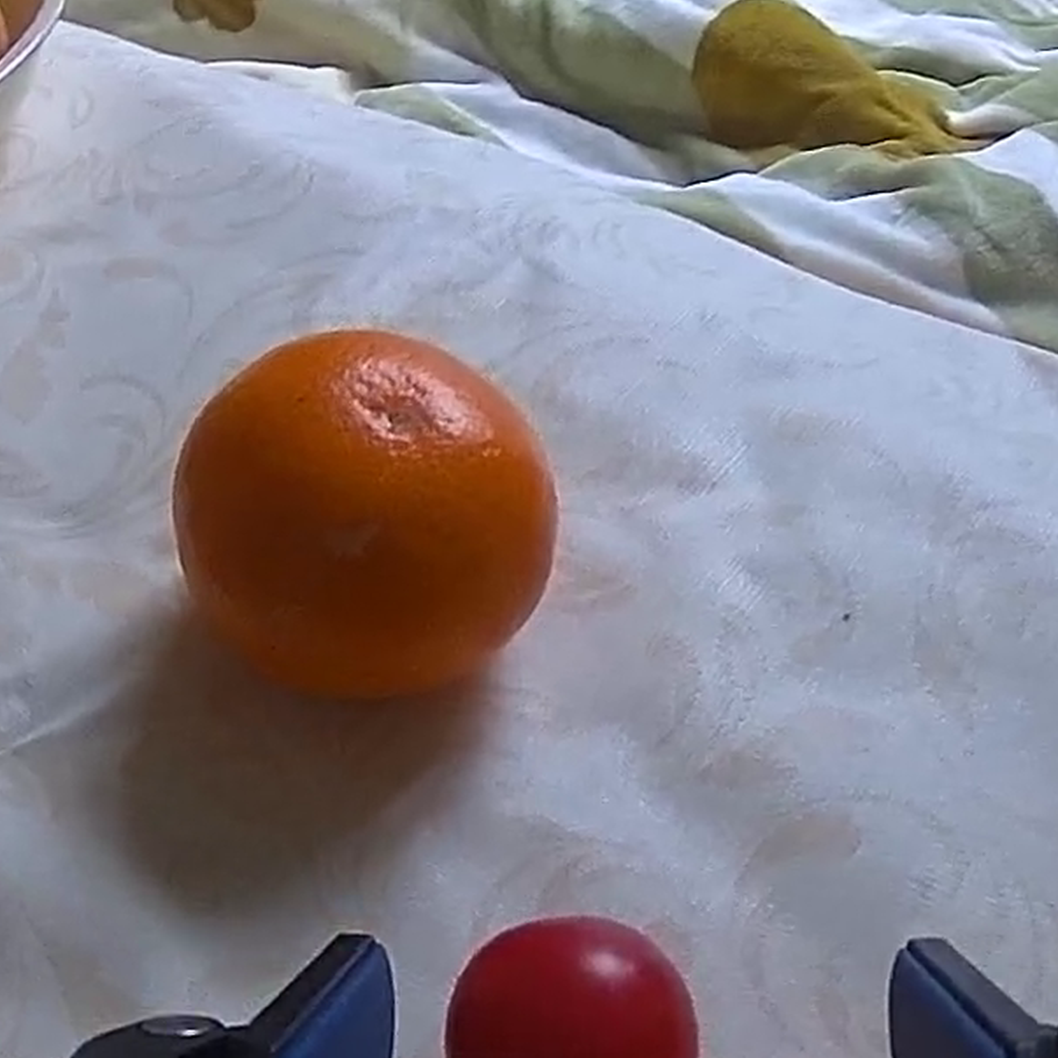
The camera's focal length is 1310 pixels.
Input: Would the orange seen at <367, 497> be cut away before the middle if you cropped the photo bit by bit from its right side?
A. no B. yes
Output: A
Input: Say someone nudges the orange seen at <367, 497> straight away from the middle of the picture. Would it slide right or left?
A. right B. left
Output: B
